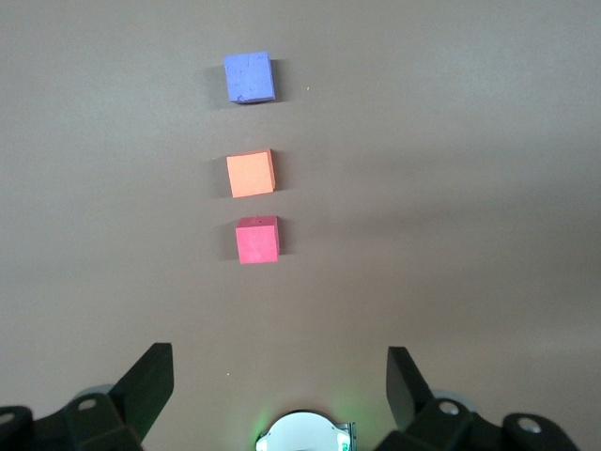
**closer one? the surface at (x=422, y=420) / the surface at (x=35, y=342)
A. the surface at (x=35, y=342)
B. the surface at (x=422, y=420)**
B

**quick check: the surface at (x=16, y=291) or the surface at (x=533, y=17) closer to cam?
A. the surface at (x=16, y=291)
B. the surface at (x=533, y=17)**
B

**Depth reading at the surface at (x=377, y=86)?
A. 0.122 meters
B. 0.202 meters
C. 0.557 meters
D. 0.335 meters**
C

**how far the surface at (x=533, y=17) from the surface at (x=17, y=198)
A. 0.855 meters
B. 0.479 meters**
A

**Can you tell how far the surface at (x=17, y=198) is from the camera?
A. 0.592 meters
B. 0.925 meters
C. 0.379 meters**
A

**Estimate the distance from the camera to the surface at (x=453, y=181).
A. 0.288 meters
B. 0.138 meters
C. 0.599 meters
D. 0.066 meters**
C

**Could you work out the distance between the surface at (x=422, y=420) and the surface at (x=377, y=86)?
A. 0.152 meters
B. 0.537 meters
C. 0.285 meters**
B

